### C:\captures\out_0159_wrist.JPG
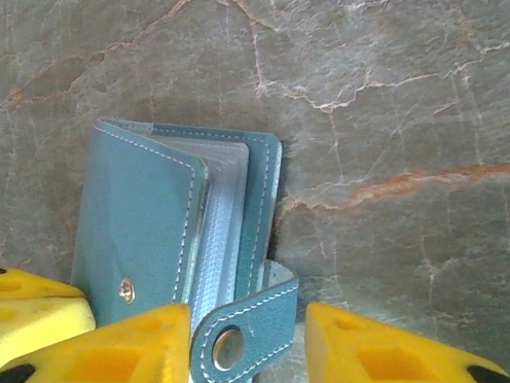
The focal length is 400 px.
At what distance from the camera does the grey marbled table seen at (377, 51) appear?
Around 119 millimetres.

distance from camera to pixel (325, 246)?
I'd say 128 millimetres.

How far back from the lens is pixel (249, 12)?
Pixel (249, 12) sits about 140 millimetres away.

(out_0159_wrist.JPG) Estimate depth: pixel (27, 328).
That's 125 millimetres.

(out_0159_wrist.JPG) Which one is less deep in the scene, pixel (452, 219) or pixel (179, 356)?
It's pixel (179, 356).

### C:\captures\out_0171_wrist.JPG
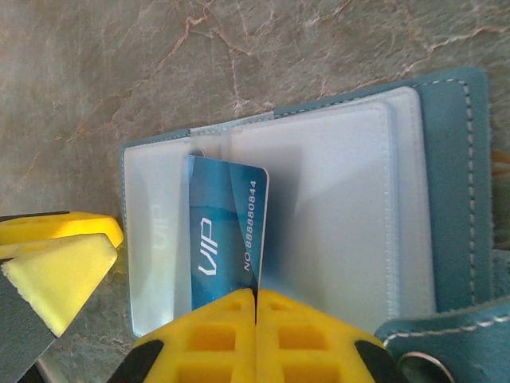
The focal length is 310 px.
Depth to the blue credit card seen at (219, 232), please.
Looks like 104 millimetres.

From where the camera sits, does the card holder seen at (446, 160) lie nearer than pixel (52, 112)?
yes

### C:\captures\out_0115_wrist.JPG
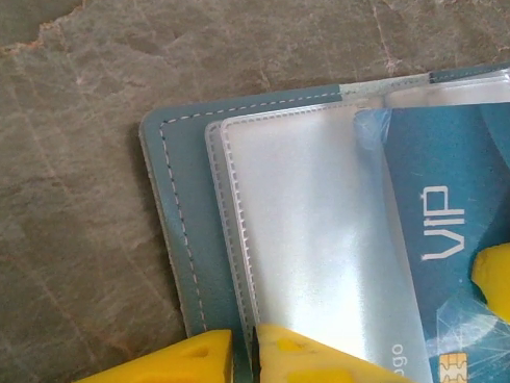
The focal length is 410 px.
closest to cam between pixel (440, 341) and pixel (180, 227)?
Pixel (180, 227).

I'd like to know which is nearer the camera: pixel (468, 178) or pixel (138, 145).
Pixel (138, 145), I think.

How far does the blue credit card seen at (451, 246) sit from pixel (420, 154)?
27 millimetres or so.

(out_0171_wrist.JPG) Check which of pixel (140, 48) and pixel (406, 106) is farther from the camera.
My answer is pixel (140, 48).

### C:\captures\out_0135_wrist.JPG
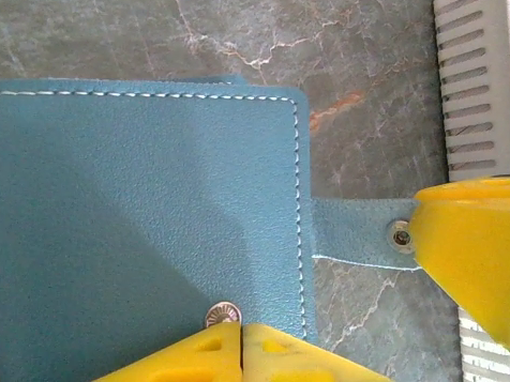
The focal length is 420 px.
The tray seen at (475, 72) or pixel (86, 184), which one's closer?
pixel (86, 184)

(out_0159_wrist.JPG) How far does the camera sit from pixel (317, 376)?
It's about 82 millimetres away.

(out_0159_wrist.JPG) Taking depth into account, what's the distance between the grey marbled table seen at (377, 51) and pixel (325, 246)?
About 62 millimetres, straight-line.

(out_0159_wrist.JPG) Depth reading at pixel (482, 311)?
It's about 107 millimetres away.

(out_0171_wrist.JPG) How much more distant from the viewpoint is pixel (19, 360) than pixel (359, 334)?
Approximately 51 millimetres.

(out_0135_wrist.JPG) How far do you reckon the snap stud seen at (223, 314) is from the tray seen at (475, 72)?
About 200 millimetres.

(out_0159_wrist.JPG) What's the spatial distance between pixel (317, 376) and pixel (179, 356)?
I get 28 millimetres.

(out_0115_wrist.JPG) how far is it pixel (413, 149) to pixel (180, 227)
Around 65 millimetres.

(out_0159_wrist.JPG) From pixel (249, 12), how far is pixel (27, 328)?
Roughly 127 millimetres in a straight line.

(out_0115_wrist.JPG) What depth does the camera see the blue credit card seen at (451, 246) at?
Estimated at 114 millimetres.

